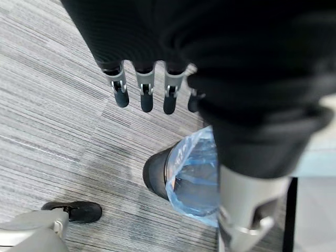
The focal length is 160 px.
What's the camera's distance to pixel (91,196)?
53.7 centimeters or so.

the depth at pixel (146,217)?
I'd estimate 59.6 centimeters.

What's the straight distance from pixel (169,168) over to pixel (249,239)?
My estimate is 35.8 centimeters.

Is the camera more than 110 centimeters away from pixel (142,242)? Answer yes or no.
no

